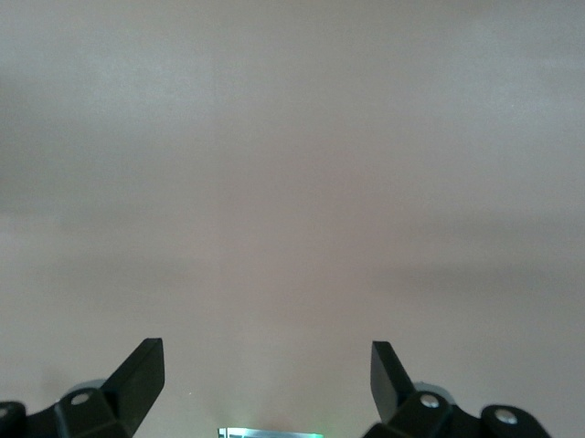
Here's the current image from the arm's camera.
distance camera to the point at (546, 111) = 489 mm
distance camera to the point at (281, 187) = 544 mm
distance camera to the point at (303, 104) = 513 mm
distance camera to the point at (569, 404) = 587 mm
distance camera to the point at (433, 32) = 478 mm
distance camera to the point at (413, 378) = 599 mm
